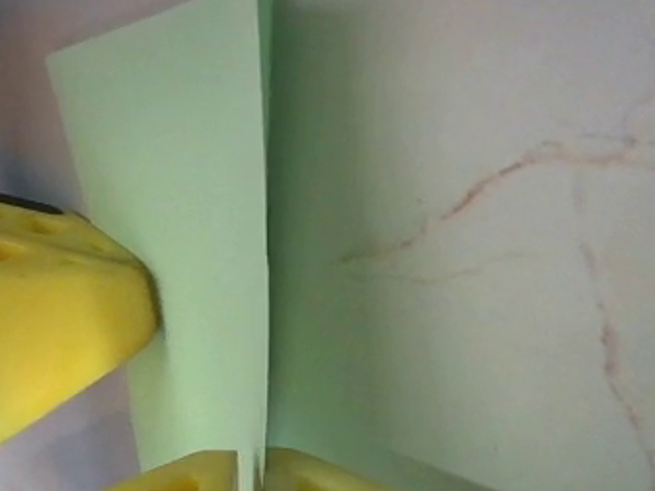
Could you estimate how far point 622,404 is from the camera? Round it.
3 inches.
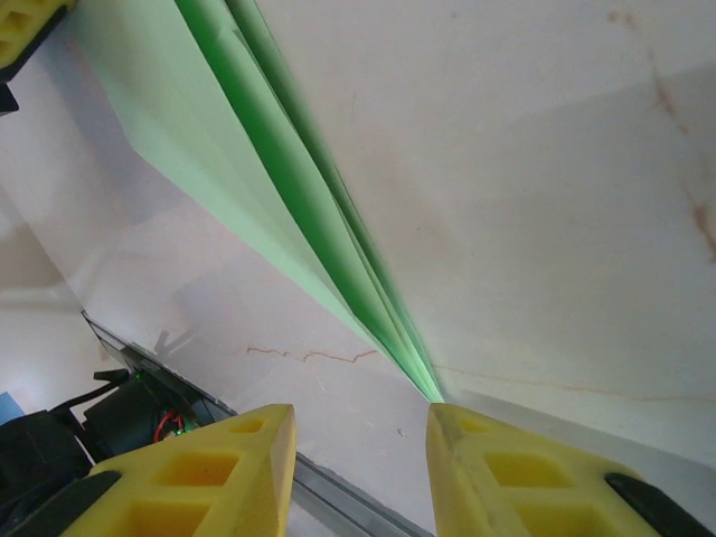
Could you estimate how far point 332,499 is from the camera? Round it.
8 inches.
